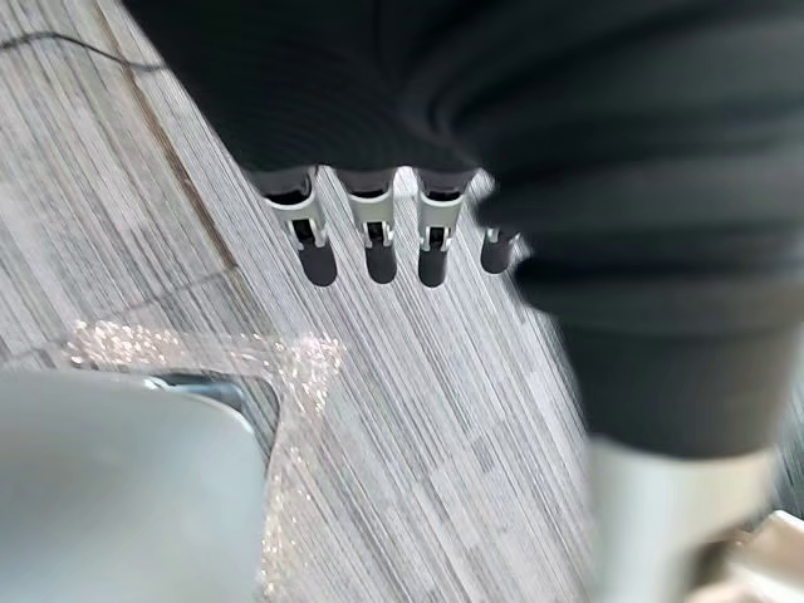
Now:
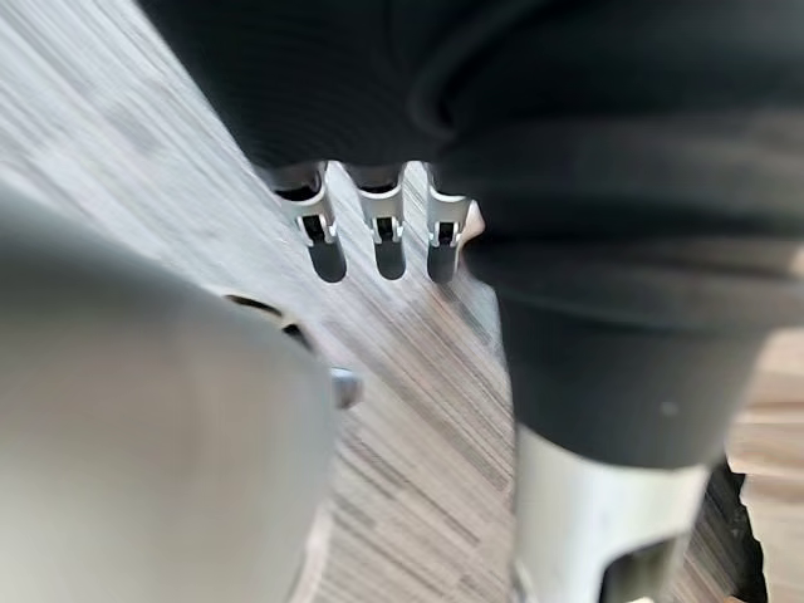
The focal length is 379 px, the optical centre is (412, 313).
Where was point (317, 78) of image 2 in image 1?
on the gripper
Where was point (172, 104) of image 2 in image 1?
[399, 313]
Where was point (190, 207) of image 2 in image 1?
[383, 395]
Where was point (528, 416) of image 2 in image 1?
on the gripper
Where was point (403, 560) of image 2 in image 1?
out of view
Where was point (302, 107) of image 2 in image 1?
on the gripper
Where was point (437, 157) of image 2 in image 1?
on the gripper
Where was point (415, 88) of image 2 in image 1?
on the gripper
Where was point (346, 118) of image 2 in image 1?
on the gripper
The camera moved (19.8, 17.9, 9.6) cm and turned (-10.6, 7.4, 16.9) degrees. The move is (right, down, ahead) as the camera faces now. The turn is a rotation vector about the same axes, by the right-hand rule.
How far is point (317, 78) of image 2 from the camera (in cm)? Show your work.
Match in image 1: it moves with the camera, so can't triangulate
Depth ≈ 6.5 cm
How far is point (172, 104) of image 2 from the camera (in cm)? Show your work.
Match in image 1: (399, 313)
Lens distortion: small
Corrected for the turn = (399, 313) rotated by (10.6, -7.4, -16.9) degrees = (340, 254)
Shift in x = 340 - 172 = 168 px
Pixels from centre = 340 - 412 = -72 px
Depth = (focal length * move right - pixels from centre * move ahead) / shift = (379 * 19.8 - (-72) * 9.6) / 168 = (7504.2 - (-691.2)) / 168 = 8195.4 / 168 = 48.8 cm
